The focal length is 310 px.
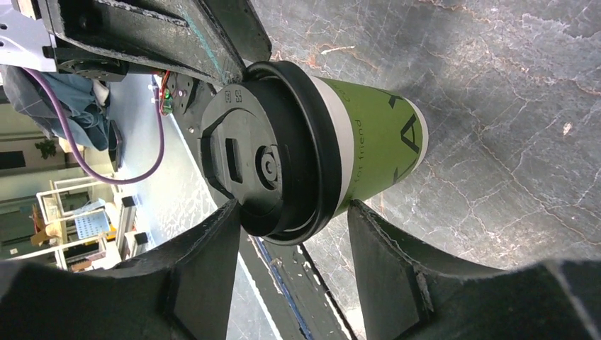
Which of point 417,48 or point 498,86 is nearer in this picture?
point 498,86

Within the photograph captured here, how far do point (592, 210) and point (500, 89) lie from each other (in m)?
0.074

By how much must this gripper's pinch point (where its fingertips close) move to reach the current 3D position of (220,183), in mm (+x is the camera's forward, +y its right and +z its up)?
(7, -38, 10)

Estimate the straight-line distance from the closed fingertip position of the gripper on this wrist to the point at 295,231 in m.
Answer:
0.020

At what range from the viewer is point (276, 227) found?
122 millimetres

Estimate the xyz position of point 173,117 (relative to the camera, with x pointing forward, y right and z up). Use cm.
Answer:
(50.0, -20.6, 8.7)

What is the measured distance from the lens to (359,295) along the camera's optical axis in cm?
12.1

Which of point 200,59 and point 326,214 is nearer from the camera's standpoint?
point 326,214

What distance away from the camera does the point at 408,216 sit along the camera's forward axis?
220 millimetres

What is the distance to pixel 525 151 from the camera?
162 mm

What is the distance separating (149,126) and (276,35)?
40.8 centimetres

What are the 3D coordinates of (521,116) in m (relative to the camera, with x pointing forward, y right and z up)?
(0.161, 0.118, 0.029)

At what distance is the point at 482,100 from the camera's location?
17.3 centimetres

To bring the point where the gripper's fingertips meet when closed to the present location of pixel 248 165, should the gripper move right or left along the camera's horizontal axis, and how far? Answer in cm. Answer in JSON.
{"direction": "left", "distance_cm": 2.0}

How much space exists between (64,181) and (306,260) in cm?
555.3

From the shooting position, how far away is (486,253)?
18.5cm

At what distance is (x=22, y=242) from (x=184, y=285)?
198.38 inches

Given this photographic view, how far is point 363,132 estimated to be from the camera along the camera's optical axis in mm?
134

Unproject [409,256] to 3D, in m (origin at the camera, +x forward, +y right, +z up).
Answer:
(0.079, 0.029, -0.022)

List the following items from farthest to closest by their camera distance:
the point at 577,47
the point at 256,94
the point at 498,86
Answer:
the point at 498,86 → the point at 577,47 → the point at 256,94

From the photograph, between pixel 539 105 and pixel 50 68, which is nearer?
pixel 539 105

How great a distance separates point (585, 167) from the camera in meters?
0.146

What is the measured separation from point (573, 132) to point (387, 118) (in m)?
0.089

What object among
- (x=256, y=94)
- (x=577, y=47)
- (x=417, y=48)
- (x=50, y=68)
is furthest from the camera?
(x=50, y=68)

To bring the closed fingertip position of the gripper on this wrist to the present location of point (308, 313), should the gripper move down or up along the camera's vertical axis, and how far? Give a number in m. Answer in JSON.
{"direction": "down", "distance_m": 0.135}

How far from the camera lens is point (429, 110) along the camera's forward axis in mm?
197

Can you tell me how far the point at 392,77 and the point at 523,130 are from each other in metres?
0.086
